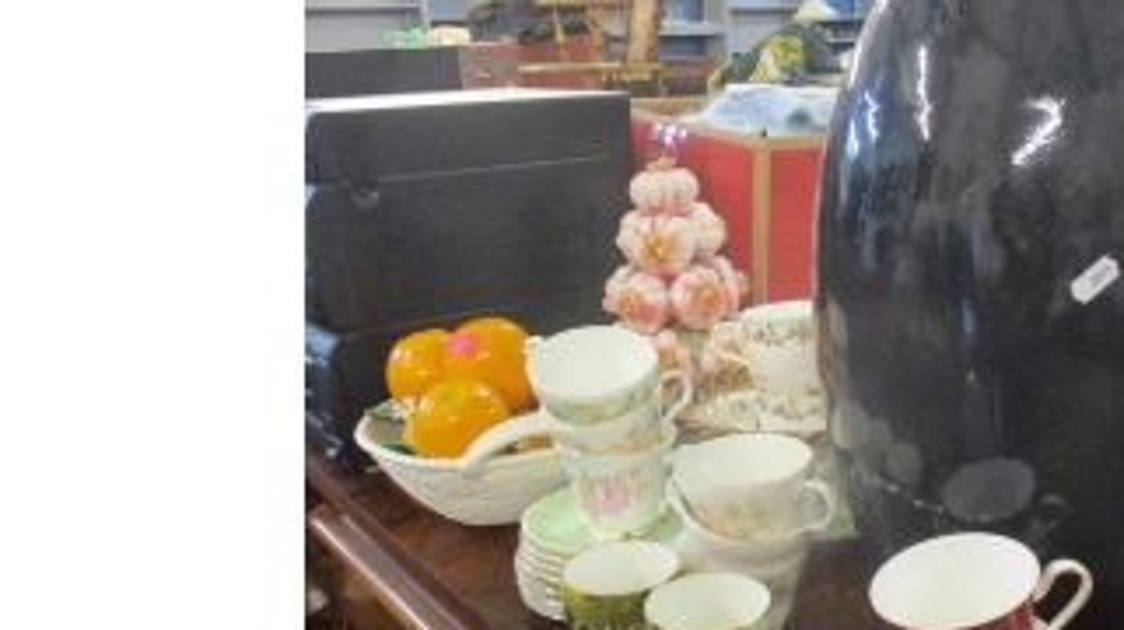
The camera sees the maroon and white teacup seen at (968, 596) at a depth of 31 inches.
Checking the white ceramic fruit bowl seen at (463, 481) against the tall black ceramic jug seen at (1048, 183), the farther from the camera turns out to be the white ceramic fruit bowl.
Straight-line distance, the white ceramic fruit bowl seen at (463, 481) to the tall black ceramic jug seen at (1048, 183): 17 inches.
